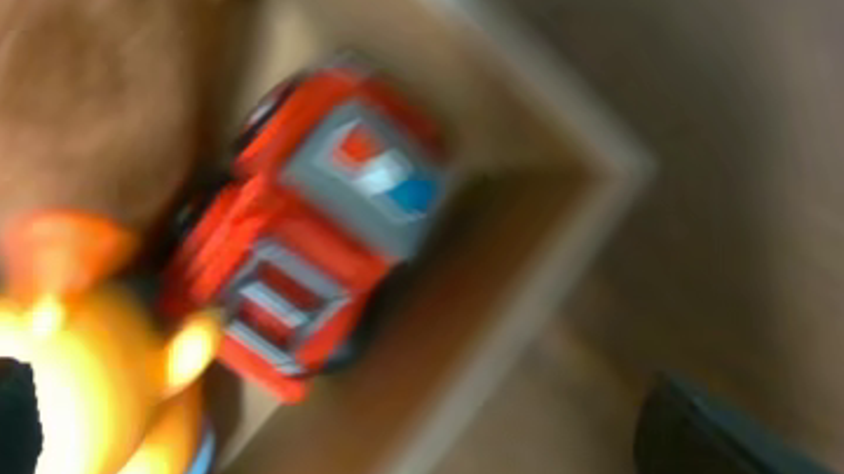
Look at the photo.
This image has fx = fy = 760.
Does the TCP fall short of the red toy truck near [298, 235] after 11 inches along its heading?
no
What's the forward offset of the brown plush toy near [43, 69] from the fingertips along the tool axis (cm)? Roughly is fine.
9 centimetres
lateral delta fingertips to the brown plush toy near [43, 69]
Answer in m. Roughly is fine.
0.06 metres to the left
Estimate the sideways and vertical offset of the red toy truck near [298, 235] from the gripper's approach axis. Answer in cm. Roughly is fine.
1 centimetre to the left, then 4 centimetres down
